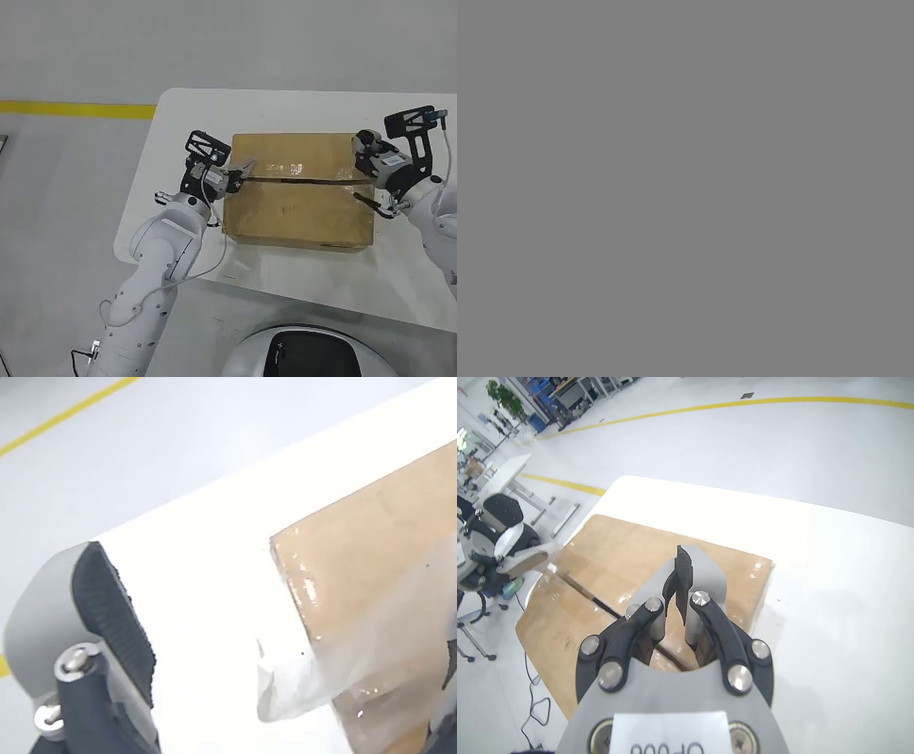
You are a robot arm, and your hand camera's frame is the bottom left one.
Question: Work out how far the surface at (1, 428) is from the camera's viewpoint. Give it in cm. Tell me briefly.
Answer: The surface at (1, 428) sits 244.9 centimetres from the camera.

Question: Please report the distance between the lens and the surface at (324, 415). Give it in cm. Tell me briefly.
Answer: The camera sees the surface at (324, 415) at a depth of 132.0 centimetres.

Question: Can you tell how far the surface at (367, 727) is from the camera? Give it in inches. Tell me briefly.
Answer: The surface at (367, 727) lies at roughly 5.9 inches from the camera.

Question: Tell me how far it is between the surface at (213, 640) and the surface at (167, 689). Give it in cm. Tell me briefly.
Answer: The distance from the surface at (213, 640) to the surface at (167, 689) is 7.2 centimetres.

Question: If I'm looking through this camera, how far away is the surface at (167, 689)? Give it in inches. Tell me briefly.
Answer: In camera coordinates, the surface at (167, 689) has a depth of 15.9 inches.

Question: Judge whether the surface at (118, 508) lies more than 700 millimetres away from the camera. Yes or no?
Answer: Yes.

